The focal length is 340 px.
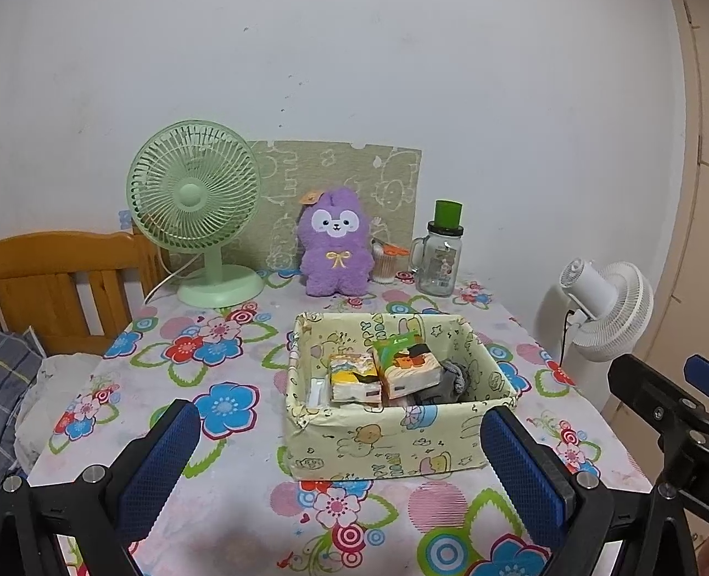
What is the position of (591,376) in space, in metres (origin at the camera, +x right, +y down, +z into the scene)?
(0.965, 0.339, 1.087)

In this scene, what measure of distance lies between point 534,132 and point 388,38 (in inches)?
16.26

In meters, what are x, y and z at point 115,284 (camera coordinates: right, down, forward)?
(-0.568, -0.017, 0.660)

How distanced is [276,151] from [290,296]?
30.1 centimetres

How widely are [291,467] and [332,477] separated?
3.8cm

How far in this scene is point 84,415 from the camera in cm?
28.9

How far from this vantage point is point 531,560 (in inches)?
7.41

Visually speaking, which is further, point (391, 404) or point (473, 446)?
point (391, 404)

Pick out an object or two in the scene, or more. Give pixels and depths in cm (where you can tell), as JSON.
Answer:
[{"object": "yellow bow", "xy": [340, 256], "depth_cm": 61.8}, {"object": "green lid", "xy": [447, 214], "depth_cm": 61.2}, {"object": "crumpled grey cloth", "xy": [451, 387], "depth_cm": 31.1}, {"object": "wooden bed headboard", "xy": [44, 285]}, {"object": "green patterned board", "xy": [390, 181], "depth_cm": 70.6}, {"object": "green desk fan", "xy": [195, 211], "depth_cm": 45.2}]

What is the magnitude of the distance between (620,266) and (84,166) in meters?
1.380

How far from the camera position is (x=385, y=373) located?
31.0 cm

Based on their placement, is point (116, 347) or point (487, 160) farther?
point (487, 160)

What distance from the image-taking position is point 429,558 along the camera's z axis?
204 mm

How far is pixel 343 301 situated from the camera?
2.030ft

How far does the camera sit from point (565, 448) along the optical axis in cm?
30.8

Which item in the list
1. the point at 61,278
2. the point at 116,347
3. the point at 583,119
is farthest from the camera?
the point at 583,119

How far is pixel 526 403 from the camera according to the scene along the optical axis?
0.382 m

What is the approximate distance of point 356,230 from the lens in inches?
25.23
